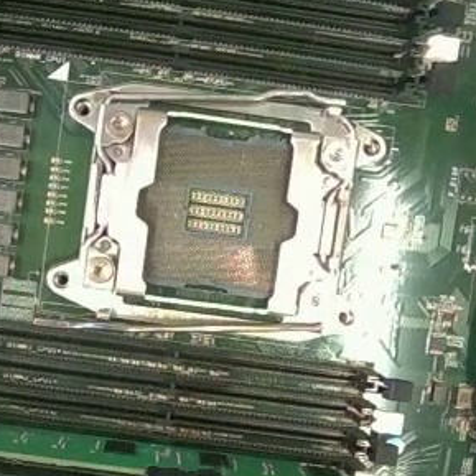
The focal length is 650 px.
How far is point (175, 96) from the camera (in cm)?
20.7
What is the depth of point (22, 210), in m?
0.21
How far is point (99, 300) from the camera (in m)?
0.21
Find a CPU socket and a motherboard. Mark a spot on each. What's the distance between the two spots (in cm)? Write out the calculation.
CPU socket: at (218, 206), depth ≈ 20.9 cm
Motherboard: at (149, 191), depth ≈ 20.8 cm
Offset in the image plane ≈ 2.3 cm
Depth offset = 20.9 - 20.8 = 0.1 cm
Total distance = √(offset in the image plane² + depth offset²) = √(2.3² + 0.1²) = 2.3 cm
